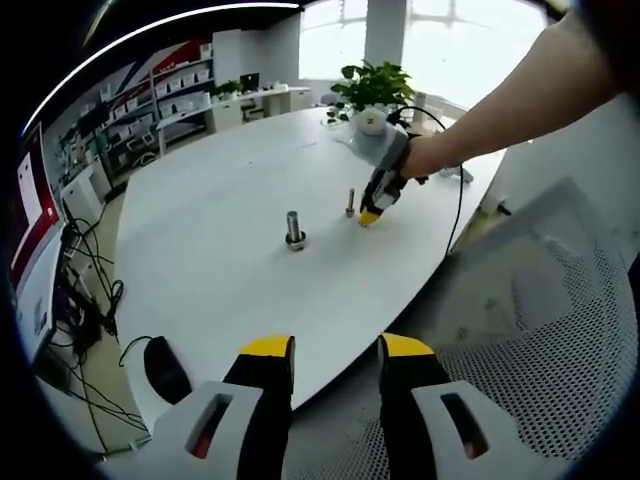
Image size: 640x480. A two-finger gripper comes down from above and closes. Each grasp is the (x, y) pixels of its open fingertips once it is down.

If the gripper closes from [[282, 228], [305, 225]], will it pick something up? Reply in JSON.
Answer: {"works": true}

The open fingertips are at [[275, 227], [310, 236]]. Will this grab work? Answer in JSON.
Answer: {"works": true}

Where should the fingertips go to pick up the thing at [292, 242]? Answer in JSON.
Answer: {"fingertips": [[275, 233], [313, 228]]}

